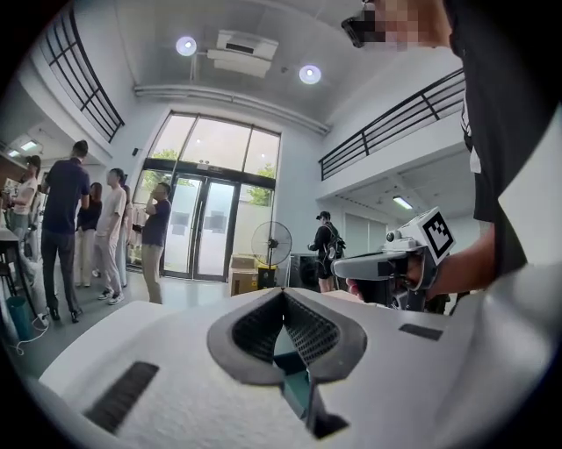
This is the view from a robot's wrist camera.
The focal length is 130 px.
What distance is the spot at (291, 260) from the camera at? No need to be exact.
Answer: approx. 2.7m
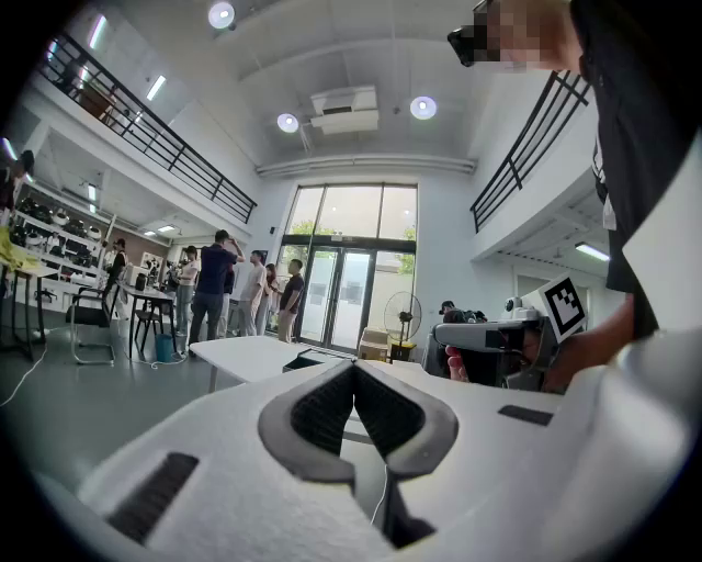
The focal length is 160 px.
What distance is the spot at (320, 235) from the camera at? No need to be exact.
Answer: approx. 4.2m
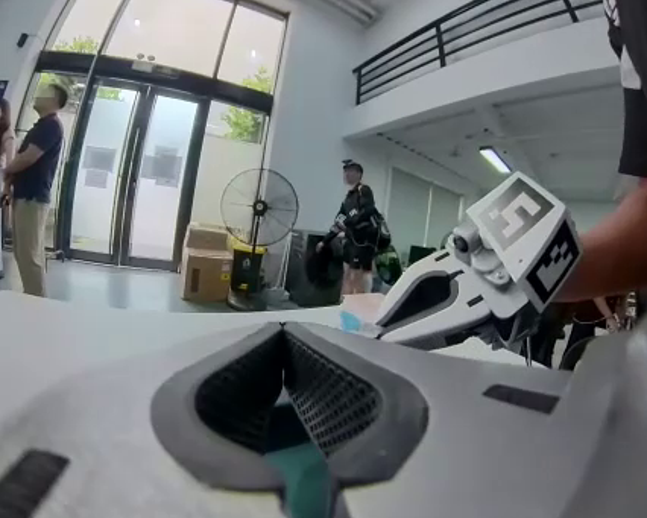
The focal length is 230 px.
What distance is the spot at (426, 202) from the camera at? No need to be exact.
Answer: approx. 5.0m
